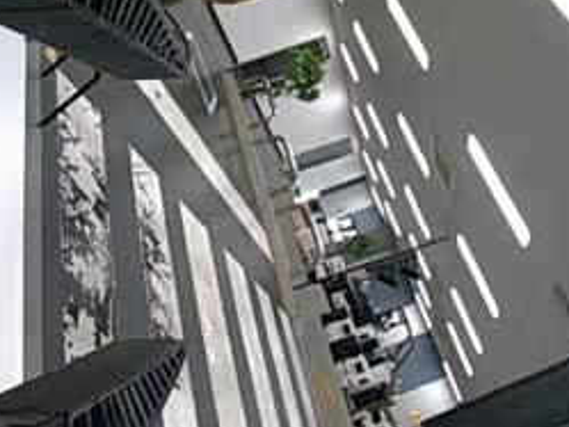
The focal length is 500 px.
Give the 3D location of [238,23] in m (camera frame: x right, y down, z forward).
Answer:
(-0.800, -3.462, 9.202)

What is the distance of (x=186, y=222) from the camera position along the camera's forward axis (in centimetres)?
406.3

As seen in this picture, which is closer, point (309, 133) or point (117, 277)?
point (117, 277)

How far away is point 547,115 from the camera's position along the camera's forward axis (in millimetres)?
3203

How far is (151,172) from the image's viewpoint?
3.74 metres

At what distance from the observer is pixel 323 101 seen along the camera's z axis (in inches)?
360.12

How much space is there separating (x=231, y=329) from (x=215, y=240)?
89.3 cm

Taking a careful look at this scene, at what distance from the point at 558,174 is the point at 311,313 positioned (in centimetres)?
464.8

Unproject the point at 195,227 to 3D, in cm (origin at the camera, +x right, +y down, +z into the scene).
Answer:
(-71.5, 11.1, 428.4)

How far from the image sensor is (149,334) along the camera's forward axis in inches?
108.81

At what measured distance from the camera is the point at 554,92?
9.899 feet

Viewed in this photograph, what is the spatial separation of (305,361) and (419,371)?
183.17 inches

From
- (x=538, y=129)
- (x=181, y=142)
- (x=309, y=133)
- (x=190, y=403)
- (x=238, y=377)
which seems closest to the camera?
(x=190, y=403)

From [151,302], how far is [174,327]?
0.886 feet

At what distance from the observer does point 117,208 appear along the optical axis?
2.96 metres

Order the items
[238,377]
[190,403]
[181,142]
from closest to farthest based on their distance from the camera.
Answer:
[190,403] < [238,377] < [181,142]

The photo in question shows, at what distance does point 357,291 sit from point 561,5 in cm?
810.4

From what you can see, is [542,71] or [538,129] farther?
[538,129]

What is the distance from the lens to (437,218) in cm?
748.0

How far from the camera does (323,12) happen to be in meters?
9.02

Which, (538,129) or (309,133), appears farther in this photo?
(309,133)

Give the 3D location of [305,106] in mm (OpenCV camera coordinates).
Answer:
(404, -1988, 9191)

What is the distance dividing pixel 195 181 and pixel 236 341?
5.088 ft
